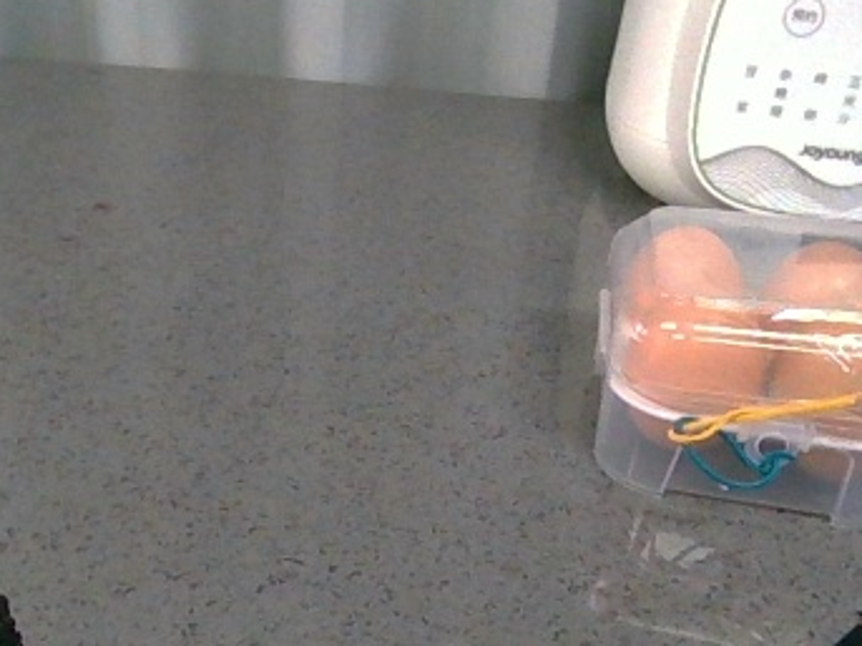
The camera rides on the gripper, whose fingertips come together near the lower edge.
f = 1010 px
The approach-axis offset between the TCP and the box located at (x=775, y=365) is 19.1cm.
Horizontally, the box located at (x=775, y=365) is offset from the gripper to the right.
